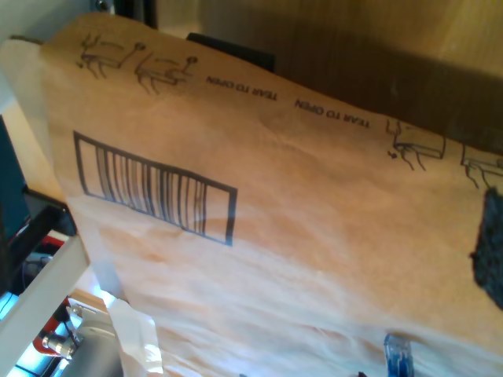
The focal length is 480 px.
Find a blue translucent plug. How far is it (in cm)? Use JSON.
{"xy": [397, 356], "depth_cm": 23.3}
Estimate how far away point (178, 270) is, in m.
0.28
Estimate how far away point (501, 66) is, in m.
0.22
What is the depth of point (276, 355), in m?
0.34
